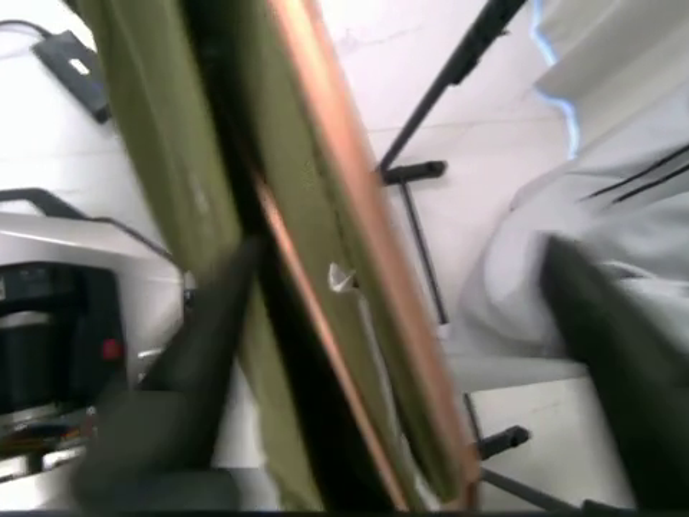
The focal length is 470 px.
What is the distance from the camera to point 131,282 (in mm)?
805

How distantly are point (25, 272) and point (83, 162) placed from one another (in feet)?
1.299

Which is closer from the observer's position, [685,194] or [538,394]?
[685,194]

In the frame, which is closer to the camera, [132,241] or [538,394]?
[132,241]

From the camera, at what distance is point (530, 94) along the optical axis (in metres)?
1.410

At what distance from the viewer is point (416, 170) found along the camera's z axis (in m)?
1.224

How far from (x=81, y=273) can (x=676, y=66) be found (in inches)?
52.54

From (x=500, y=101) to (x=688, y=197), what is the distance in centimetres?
111.1

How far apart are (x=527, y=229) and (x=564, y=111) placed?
1009 millimetres

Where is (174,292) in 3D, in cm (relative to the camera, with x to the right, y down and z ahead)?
(-29.7, 5.8, 82.2)

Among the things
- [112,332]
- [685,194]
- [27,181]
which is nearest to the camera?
[685,194]

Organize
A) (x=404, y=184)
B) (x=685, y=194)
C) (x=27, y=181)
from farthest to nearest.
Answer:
(x=404, y=184), (x=27, y=181), (x=685, y=194)

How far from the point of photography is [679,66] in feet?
3.412

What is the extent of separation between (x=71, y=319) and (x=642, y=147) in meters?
0.852

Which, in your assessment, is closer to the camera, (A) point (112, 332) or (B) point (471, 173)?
(A) point (112, 332)

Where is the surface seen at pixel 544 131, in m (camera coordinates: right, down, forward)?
(0.614, -0.391, 1.392)

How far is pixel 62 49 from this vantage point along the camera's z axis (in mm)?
1057

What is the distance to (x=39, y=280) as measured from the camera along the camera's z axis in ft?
2.498

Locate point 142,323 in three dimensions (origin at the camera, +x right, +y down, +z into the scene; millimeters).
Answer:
(-339, 110, 793)

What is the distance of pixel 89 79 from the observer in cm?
105.6

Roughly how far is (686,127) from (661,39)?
86.3cm

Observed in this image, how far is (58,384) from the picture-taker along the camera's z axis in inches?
29.88

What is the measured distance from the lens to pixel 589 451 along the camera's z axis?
1194mm
